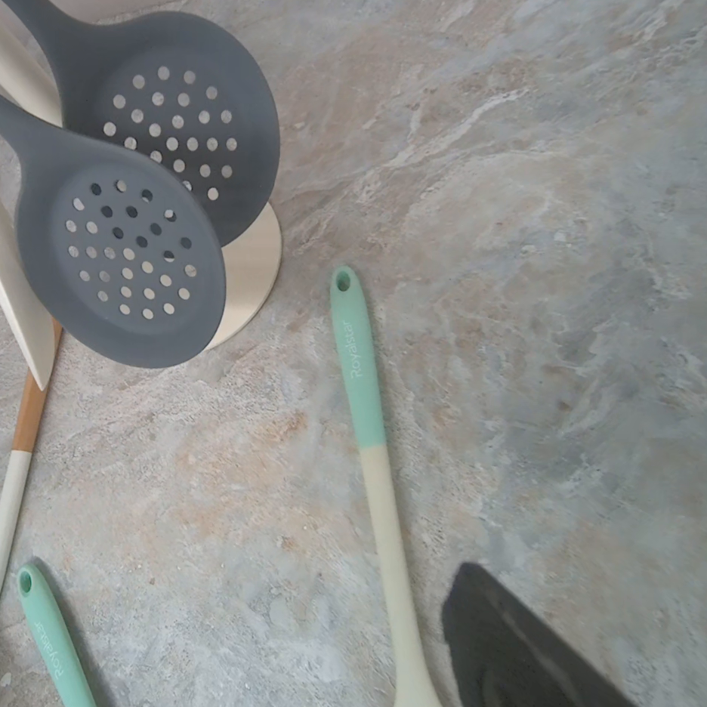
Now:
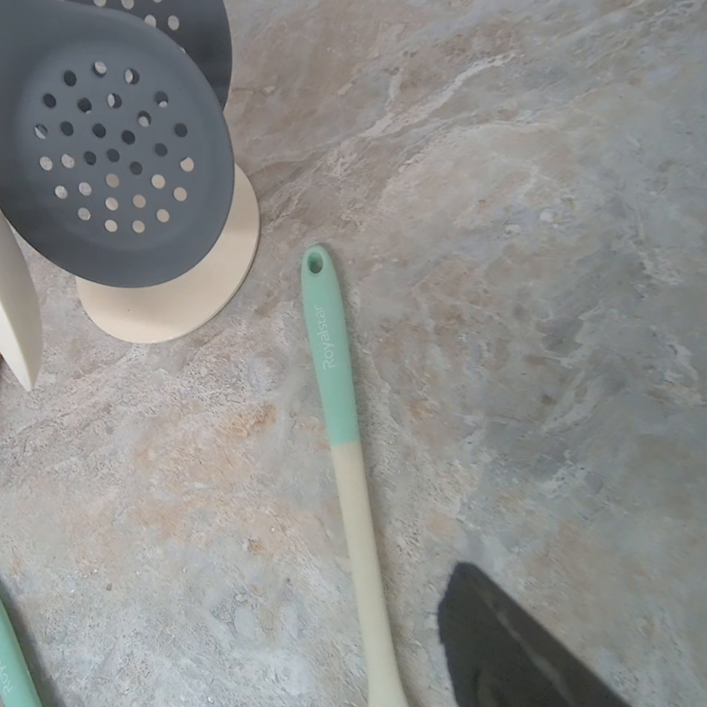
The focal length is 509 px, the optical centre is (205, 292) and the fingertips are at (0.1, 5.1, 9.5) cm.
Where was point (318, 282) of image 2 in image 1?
[345, 300]
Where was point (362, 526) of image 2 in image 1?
[389, 525]
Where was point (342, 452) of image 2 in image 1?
[370, 456]
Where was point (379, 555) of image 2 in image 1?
[405, 551]
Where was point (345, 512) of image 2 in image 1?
[373, 511]
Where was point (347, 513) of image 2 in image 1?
[374, 512]
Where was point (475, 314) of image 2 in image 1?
[494, 328]
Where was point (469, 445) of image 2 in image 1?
[490, 448]
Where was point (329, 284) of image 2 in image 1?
[356, 301]
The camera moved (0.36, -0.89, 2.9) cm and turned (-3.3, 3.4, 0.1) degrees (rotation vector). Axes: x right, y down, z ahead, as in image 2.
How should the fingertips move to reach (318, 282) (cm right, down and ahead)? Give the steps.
In image 1: (345, 300)
Lens distortion: small, but non-square pixels can throw off triangulation
Estimated depth ≈ 29.3 cm
Right of the camera = (x − centre x) × depth / focal length = (318 − 205) × 29.3 / 509 = 6.5 cm
Down from the camera = (y − centre y) × depth / focal length = (282 − 292) × 29.3 / 509 = -0.6 cm
From the fingertips = (right, down, depth) − fingertips = (6.5, -0.6, 29.3) − (0.1, 5.1, 9.5) = (6.4, -5.7, 19.8) cm
Is that point where the fingertips would close? no
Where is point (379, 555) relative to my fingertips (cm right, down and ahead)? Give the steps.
In image 1: (405, 551)
Lens distortion: small
With the camera's turn undone = (405, 551) rotated by (3.3, -3.4, -0.1) degrees = (367, 510)
Disparity in y = 510 − 555 = -45 px
Pixels from centre = 510 − 292 = 218 px
Depth = (focal length × move down − pixels from centre × move ahead) / disparity = (509 × (-0.89) − 218 × 2.9) / (-45) = (-453.01 − 632.2) / (-45) = -1085.21 / (-45) = 24.1 cm
Right of the camera ≈ 8.2 cm
Down from the camera ≈ 11.5 cm
From the fingertips = (right, down, depth) − fingertips = (8.2, 11.5, 24.1) − (0.1, 5.1, 9.5) = (8.1, 6.4, 14.6) cm
Is that point where the fingertips would close? no
